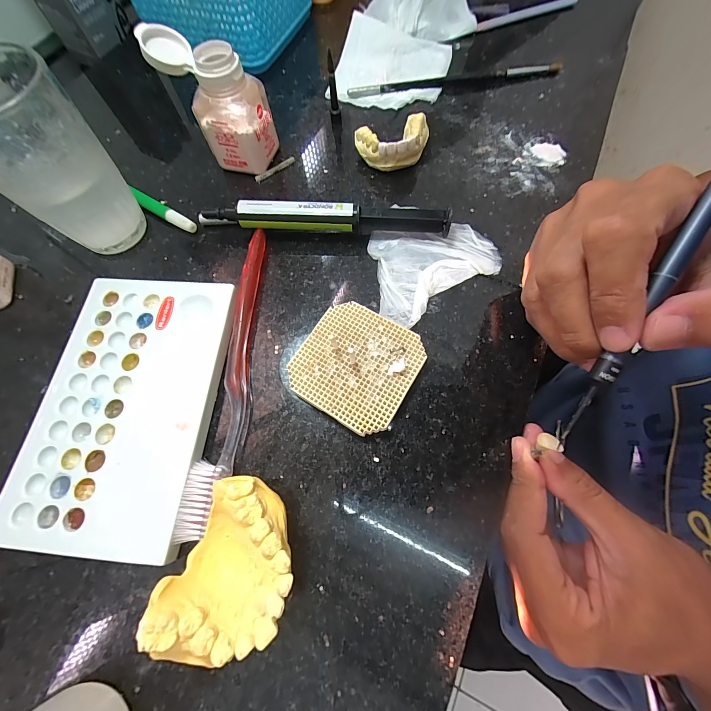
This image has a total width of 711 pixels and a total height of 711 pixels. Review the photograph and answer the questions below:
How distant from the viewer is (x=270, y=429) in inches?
7.06

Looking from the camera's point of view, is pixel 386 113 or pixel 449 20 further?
pixel 449 20

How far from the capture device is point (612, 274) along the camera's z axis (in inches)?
4.45

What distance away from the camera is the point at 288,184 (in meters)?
0.248

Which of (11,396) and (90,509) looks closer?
(90,509)

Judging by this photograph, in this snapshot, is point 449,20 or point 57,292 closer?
point 57,292

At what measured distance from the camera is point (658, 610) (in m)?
0.131

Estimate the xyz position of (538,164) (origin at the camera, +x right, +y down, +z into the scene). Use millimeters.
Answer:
(140, -146, 244)

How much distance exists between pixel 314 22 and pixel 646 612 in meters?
0.529

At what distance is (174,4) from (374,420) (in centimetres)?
38.2

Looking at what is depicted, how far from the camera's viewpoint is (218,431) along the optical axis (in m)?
0.180

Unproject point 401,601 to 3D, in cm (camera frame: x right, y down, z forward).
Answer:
(2.1, 11.4, 14.7)

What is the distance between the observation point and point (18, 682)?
14.1cm

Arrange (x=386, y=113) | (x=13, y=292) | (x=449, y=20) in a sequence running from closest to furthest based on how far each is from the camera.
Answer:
1. (x=13, y=292)
2. (x=386, y=113)
3. (x=449, y=20)

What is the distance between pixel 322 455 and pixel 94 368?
0.142m

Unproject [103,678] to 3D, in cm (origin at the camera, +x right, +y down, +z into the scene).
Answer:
(-11.0, 14.0, 13.8)

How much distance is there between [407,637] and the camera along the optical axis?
14.2 cm

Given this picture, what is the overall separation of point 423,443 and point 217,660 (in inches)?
4.80

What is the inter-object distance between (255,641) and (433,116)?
0.358 meters

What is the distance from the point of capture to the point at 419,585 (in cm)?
14.9

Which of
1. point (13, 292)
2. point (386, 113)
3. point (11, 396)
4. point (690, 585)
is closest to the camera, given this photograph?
point (690, 585)

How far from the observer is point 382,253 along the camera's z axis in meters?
0.220

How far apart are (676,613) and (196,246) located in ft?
1.054
